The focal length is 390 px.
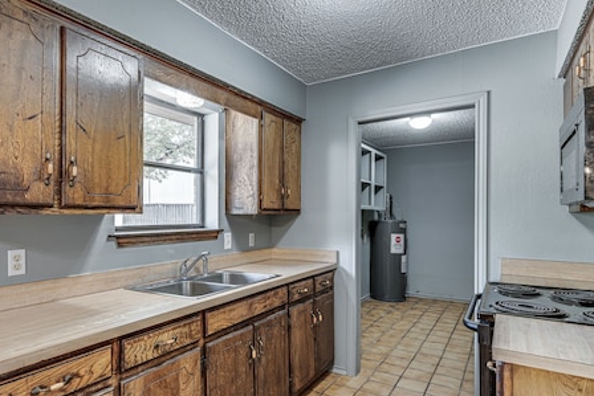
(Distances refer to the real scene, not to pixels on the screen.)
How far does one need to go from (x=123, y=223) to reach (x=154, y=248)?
0.23m

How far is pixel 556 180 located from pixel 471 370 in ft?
5.55

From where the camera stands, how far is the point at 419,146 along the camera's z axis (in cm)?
623

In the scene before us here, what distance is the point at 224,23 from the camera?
2346 millimetres

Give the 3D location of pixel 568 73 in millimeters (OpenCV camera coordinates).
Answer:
(1515, -698, 2417)

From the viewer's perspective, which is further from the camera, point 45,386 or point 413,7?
point 413,7

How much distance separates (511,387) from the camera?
4.07 feet

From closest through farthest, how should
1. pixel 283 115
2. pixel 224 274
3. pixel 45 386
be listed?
pixel 45 386 → pixel 224 274 → pixel 283 115

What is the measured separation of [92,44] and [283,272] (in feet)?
5.77

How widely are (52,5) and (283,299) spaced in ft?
6.26

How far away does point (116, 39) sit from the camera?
5.78 ft

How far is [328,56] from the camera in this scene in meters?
2.88

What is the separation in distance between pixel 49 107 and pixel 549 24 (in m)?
2.79

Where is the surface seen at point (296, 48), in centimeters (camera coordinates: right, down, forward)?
(-2, -102, 273)

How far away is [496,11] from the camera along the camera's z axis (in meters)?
2.38

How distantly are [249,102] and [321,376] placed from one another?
2185 mm

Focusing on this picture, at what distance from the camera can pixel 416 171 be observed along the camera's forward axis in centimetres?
624

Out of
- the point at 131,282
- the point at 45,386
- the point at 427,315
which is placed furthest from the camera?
the point at 427,315

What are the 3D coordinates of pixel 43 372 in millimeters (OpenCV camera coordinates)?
(-770, 530, 1075)

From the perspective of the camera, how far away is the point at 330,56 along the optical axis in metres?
2.88

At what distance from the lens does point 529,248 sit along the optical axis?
2.59 m

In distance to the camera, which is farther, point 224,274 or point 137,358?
point 224,274

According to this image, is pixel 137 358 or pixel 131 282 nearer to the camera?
pixel 137 358
